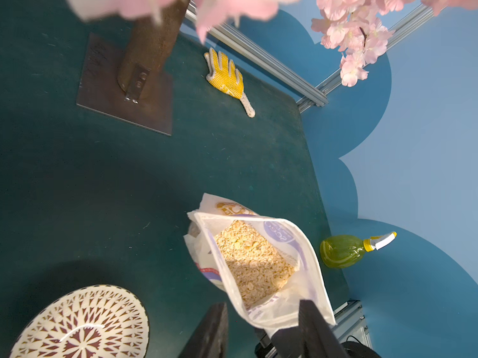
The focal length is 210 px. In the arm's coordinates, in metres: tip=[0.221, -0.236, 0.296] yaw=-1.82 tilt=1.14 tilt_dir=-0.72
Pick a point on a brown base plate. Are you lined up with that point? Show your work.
Brown base plate: at (100, 97)
Going straight down, the gripper lands at: (120, 301)
Error right in the image ~ -0.089 m
Error up in the image ~ 0.266 m
Image right, in the arm's axes = (cos(yaw), sin(yaw)) = (cos(-1.82), sin(-1.82)) = (-0.247, -0.969)
Image up, in the arm's axes = (-sin(yaw), cos(yaw)) = (0.969, -0.247)
Move = error right * image right + error up * image up = -0.089 * (-0.247, -0.969) + 0.266 * (0.969, -0.247) = (0.280, 0.021) m
New position = tip + move = (0.221, -0.236) + (0.280, 0.021) = (0.501, -0.215) m
Distance to move = sqrt(0.280**2 + 0.021**2) = 0.281 m
Lined up (within 0.02 m)? 0.281 >= 0.02, so no
